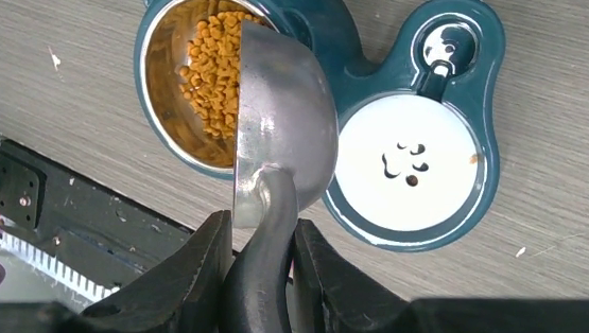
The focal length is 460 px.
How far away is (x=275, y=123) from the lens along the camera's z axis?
163 millimetres

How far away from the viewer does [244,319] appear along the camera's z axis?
9.8cm

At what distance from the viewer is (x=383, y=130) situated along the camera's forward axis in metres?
0.310

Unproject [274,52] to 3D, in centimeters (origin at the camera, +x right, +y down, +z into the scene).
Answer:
(-0.8, -4.4, 17.6)

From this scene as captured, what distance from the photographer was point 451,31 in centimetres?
27.2

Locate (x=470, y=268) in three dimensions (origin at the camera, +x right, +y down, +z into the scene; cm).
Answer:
(12.4, 7.3, 33.0)

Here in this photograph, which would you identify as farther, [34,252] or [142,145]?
[34,252]

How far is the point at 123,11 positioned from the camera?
1.269 feet

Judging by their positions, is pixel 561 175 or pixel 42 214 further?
pixel 42 214

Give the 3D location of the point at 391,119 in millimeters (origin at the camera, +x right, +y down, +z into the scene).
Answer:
(63, -31, 305)

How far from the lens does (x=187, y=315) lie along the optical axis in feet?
0.237

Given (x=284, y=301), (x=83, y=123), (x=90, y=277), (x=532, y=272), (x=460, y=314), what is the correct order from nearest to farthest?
1. (x=460, y=314)
2. (x=284, y=301)
3. (x=532, y=272)
4. (x=83, y=123)
5. (x=90, y=277)

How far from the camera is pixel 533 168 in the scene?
303mm

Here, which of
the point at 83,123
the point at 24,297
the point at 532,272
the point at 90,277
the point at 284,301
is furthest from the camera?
the point at 24,297

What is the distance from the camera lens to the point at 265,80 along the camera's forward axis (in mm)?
166

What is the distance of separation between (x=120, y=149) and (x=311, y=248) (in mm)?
351

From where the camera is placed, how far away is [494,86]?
271 millimetres

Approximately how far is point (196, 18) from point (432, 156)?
18.1 cm

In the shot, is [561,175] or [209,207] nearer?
[561,175]

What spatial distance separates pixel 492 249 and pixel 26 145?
0.447 metres

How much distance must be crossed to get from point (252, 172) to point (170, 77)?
0.196 meters

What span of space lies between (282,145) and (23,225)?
431 millimetres

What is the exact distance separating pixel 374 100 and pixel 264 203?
0.171 m
